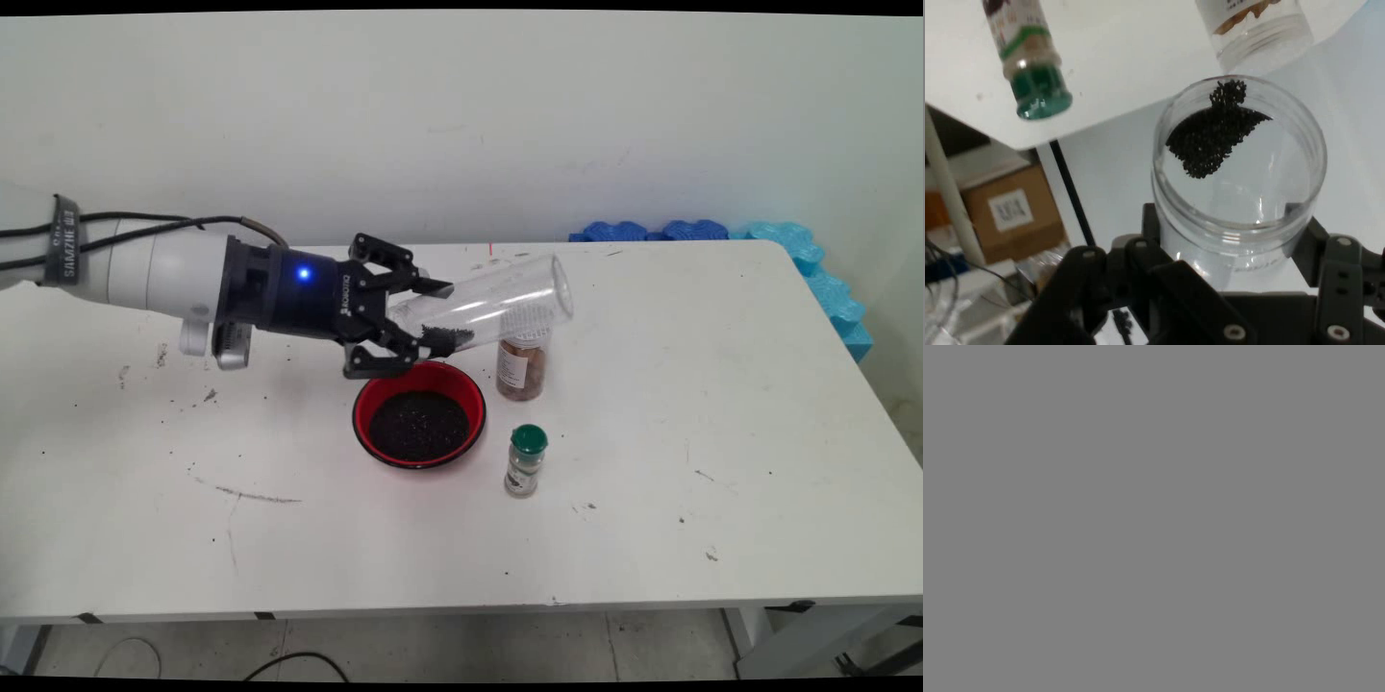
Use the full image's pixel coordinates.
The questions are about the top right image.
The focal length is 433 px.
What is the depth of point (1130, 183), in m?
1.055
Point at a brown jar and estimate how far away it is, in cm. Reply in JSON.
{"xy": [1256, 25], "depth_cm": 27.5}
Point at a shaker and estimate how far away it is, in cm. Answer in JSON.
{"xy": [1030, 56], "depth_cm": 27.1}
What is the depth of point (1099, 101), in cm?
64.2
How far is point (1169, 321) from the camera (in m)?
0.112
